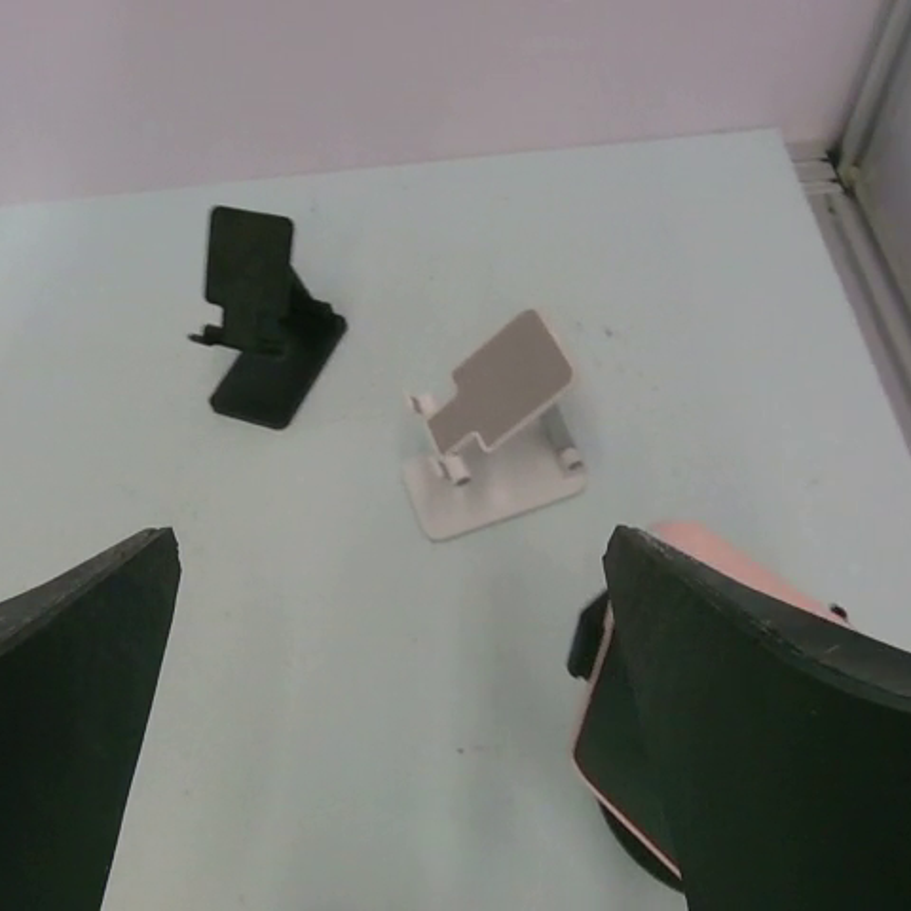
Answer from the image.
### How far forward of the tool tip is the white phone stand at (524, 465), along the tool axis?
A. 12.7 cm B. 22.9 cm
B.

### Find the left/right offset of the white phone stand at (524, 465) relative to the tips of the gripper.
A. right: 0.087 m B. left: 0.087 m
A.

